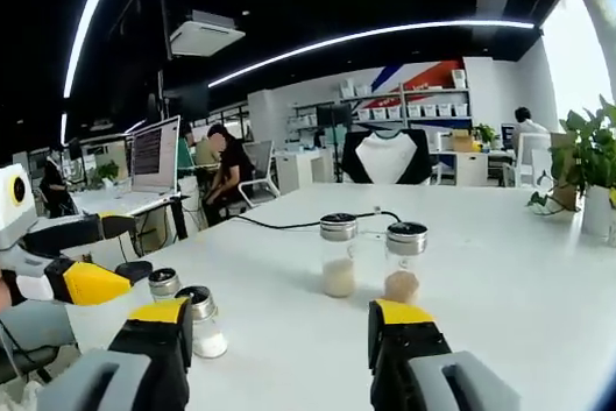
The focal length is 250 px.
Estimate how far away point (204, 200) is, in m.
2.28
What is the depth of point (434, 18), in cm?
253.3
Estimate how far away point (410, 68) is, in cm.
408.6
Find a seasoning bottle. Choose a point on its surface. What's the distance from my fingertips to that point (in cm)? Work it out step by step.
Where the fingertips would meet: pixel (300, 292), depth ≈ 12.8 cm
Seasoning bottle: pixel (338, 228), depth ≈ 32.2 cm
Ahead = object depth − fingertip depth = 32.2 − 12.8 = 19.4 cm
Right of the fingertips ≈ 6.8 cm
Down from the fingertips ≈ -0.6 cm
Straight-line distance = √(ahead² + right² + down²) = √(19.4² + 6.8² + (-0.6)²) = 20.6 cm
